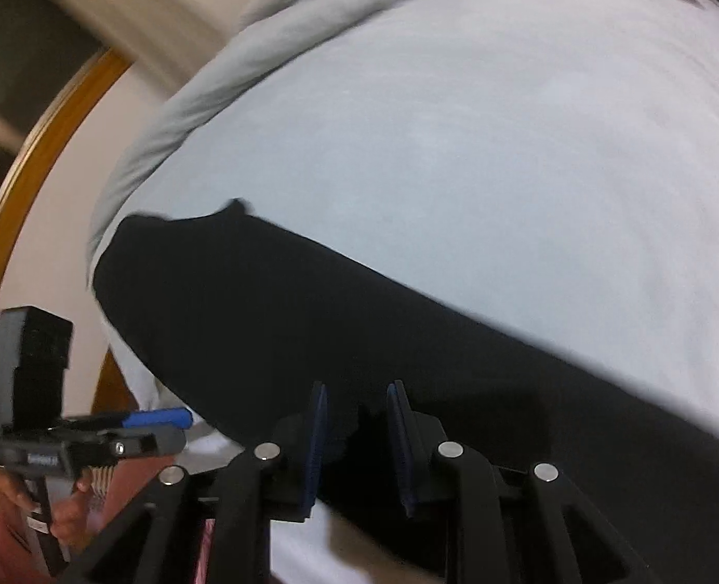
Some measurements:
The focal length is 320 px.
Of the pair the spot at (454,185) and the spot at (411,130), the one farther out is the spot at (411,130).
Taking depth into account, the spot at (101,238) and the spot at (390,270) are eighty-five centimetres apart.
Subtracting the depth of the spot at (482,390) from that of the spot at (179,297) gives thirteen centimetres.
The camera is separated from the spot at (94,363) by one hundred two centimetres.
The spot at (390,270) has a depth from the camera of twenty-three centimetres.
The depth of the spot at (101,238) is sixty-five centimetres.
